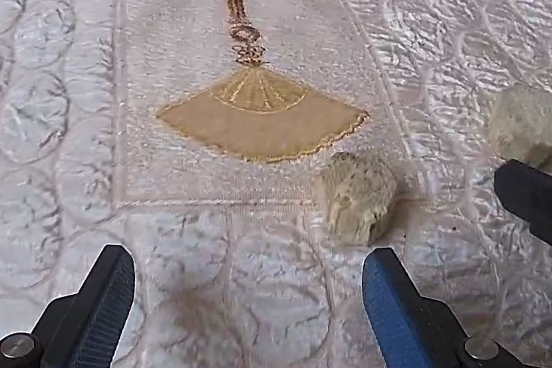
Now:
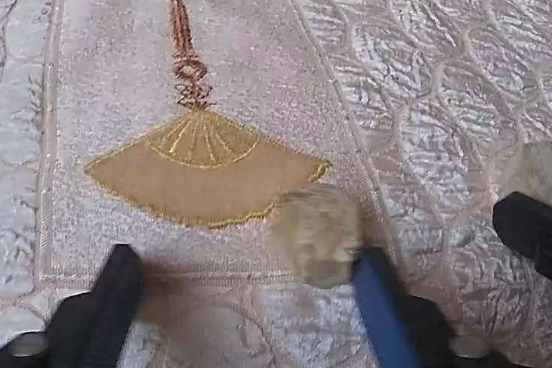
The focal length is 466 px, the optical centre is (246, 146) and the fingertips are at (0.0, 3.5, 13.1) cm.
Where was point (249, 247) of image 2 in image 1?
[301, 179]
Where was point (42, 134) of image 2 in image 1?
[114, 86]
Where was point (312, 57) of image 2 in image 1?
[349, 25]
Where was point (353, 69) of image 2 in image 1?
[385, 36]
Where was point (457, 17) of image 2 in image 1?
out of view
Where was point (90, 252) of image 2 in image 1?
[163, 181]
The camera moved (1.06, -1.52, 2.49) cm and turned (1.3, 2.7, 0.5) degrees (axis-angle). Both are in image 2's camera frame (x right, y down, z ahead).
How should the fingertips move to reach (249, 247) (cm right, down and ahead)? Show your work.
Match in image 1: (301, 179)
Lens distortion: small
Corrected for the turn = (301, 179) rotated by (-1.3, -2.7, -0.5) degrees = (279, 189)
Parallax in y = 189 - 247 = -58 px
Pixels from centre = 189 - 146 = 43 px
Depth = (focal length · move down - pixels from centre · move ahead) / parallax = (466 · (-1.52) - 43 · 2.49) / (-58) = (-708.32 - 107.07) / (-58) = -815.39 / (-58) = 14.1 cm
Right of the camera = (x - centre x) · depth / focal length = (249 - 246) · 14.1 / 466 = 0.1 cm
Down from the camera = (y - centre y) · depth / focal length = (247 - 146) · 14.1 / 466 = 3.1 cm
Offset = (right, down, depth) - fingertips = (0.1, 3.1, 14.1) - (0.0, 3.5, 13.1) = (0.1, -0.4, 1.0) cm
Between the fingers? maybe
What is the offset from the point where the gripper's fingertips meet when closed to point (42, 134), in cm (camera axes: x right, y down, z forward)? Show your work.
Match in image 1: (114, 86)
Lens distortion: too large to triangulate
Depth ≈ 15.1 cm
Right of the camera ≈ -7.1 cm
Down from the camera ≈ -0.4 cm
Offset = (right, down, depth) - fingertips = (-7.1, -0.4, 15.1) - (0.0, 3.5, 13.1) = (-7.1, -3.9, 2.0) cm
Between the fingers? no
